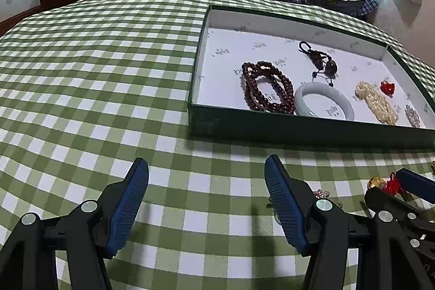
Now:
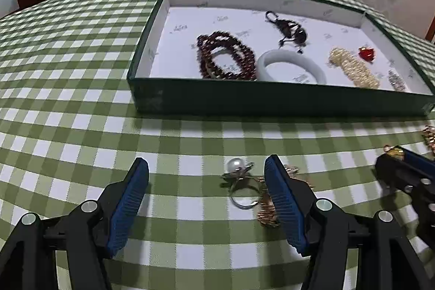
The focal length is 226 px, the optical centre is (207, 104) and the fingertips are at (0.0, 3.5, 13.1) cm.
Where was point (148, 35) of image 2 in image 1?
[199, 60]
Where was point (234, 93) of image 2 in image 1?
[279, 125]
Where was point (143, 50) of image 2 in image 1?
[196, 75]
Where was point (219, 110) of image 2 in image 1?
[264, 138]
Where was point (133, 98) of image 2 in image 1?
[186, 120]
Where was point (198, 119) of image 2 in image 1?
[245, 144]
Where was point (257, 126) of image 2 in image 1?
[296, 153]
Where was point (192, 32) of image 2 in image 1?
[234, 57]
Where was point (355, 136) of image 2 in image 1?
[375, 165]
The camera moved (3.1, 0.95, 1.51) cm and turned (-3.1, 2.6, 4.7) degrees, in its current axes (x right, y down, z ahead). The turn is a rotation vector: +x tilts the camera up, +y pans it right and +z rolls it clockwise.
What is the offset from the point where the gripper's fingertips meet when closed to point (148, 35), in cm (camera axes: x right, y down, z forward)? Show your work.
Same point in image 1: (199, 60)
Lens distortion: too large to triangulate
Depth by eye ≈ 19.2 cm
Right of the camera ≈ -5.3 cm
Down from the camera ≈ -6.2 cm
Offset = (right, down, depth) - fingertips = (-5.3, -6.2, 19.2) - (0.0, 3.5, 13.1) = (-5.3, -9.7, 6.1) cm
If I closed now, would that point be between the fingertips? no
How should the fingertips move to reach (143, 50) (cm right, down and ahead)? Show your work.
Same point in image 1: (196, 75)
Lens distortion: small
Without the rotation = (196, 75) rotated by (3.1, -2.6, -4.7) degrees = (183, 64)
Parallax in x = 183 - 143 = 40 px
Pixels from centre = 183 - 207 = -24 px
Depth = (focal length * move right - pixels from centre * move ahead) / parallax = (226 * 3.1 - (-24) * 1.51) / 40 = (700.6 - (-36.24)) / 40 = 736.84 / 40 = 18.4 cm
Right of the camera ≈ -5.4 cm
Down from the camera ≈ -4.6 cm
Offset = (right, down, depth) - fingertips = (-5.4, -4.6, 18.4) - (0.0, 3.5, 13.1) = (-5.4, -8.1, 5.3) cm
If I closed now, would that point be between the fingertips? no
